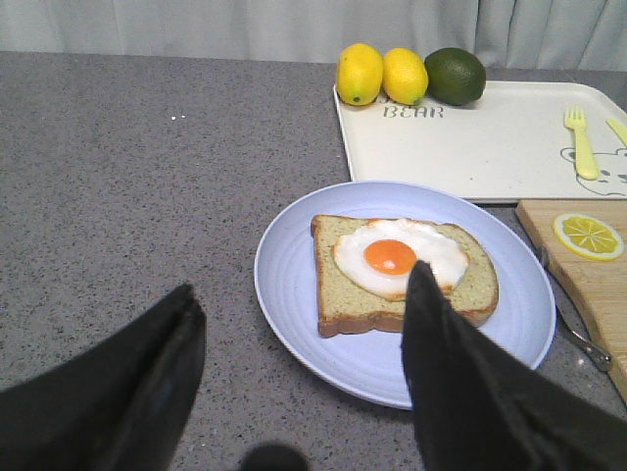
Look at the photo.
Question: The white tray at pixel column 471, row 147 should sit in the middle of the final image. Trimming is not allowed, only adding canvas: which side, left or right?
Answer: right

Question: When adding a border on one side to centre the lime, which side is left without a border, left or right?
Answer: left

